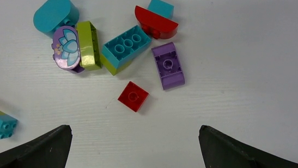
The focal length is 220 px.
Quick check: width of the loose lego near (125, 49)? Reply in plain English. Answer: The real width of the loose lego near (125, 49) is roughly 36 millimetres.
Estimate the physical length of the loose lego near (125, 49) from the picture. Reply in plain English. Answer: Measured end to end, the loose lego near (125, 49) is approximately 72 millimetres.
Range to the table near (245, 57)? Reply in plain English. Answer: The camera sees the table near (245, 57) at a depth of 297 millimetres.
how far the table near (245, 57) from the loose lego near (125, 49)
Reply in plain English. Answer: The distance from the table near (245, 57) to the loose lego near (125, 49) is 167 millimetres.
